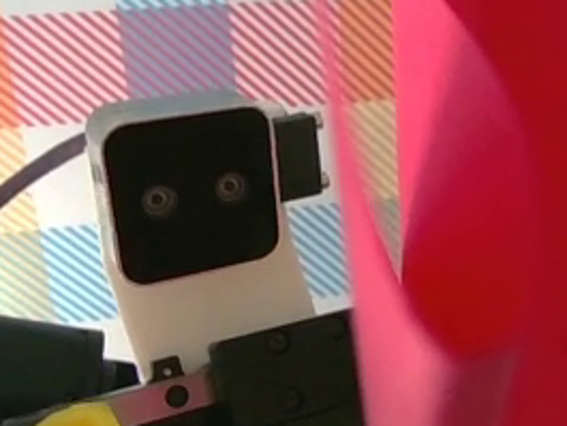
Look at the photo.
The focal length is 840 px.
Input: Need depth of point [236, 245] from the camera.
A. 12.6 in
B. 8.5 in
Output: B
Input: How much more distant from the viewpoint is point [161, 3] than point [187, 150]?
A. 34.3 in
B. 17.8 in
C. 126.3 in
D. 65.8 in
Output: B
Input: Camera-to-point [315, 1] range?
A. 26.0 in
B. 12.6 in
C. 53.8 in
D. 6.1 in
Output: A
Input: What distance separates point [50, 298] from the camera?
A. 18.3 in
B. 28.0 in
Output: B
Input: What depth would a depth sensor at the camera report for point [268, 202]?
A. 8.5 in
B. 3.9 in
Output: A
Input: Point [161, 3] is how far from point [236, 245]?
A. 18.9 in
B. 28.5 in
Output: A
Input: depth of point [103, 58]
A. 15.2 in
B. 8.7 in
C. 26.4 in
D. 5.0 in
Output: C
